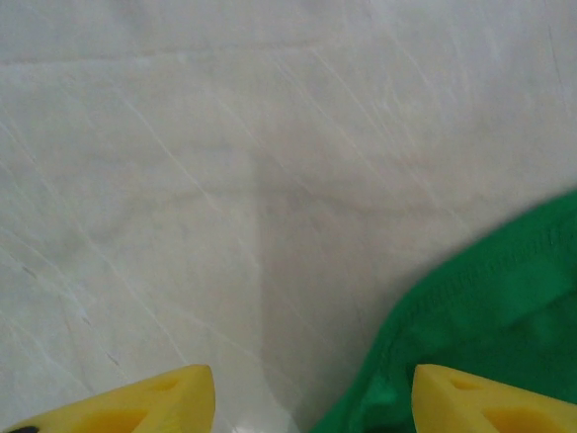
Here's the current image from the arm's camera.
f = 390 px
Tell me how much farther the gripper must advance to line up with the inside-out t-shirt @ (514, 326).
2.6 cm
Give me the side offset to the inside-out t-shirt @ (514, 326), measured from the fingertips.
6.2 cm to the right
